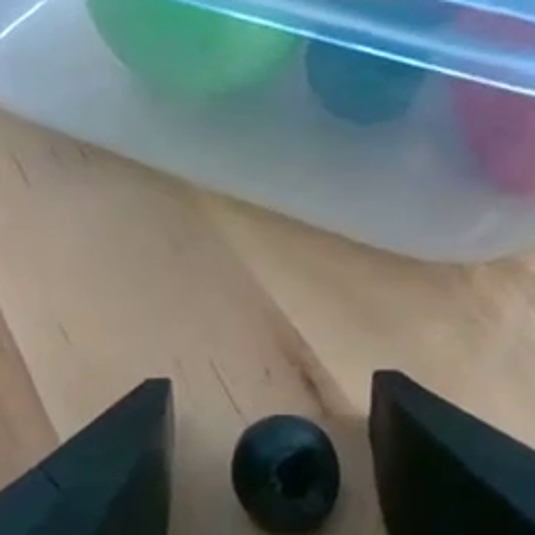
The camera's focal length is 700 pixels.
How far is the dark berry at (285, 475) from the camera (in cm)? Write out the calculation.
True span ≈ 1.7 cm
Opposite edges: (285, 415), (285, 533)
Apparent span = 533 − 415 = 118 px
Distance from the camera = focal length × true span / apparent span = 700 × 1.7 / 118 = 10.1 cm
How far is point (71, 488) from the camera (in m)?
0.069
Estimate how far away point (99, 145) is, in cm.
14.6
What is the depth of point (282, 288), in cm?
12.4
